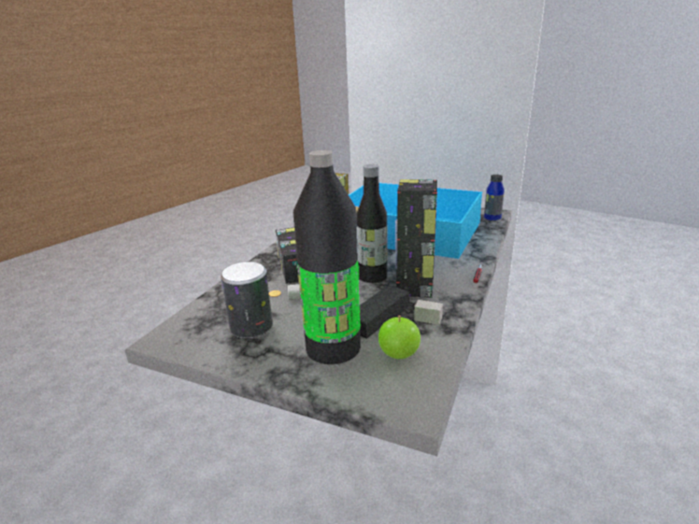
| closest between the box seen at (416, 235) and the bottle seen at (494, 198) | The box. |
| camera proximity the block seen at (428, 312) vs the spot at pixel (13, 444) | The block seen at (428, 312). |
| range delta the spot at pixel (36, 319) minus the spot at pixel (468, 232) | 112.7cm. |
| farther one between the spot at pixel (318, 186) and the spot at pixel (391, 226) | The spot at pixel (391, 226). |
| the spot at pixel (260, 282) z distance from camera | 73.5cm. |
